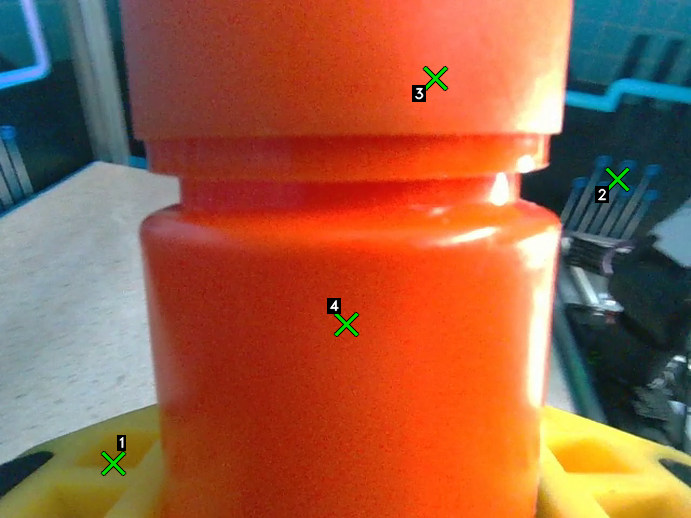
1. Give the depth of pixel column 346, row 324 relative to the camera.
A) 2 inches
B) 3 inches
A
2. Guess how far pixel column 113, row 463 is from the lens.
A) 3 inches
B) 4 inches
A
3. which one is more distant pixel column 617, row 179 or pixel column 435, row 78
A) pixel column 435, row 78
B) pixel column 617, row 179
B
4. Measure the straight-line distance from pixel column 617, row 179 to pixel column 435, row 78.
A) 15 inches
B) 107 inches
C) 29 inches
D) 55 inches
C
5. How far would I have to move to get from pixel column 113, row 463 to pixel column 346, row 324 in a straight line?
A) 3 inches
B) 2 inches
B
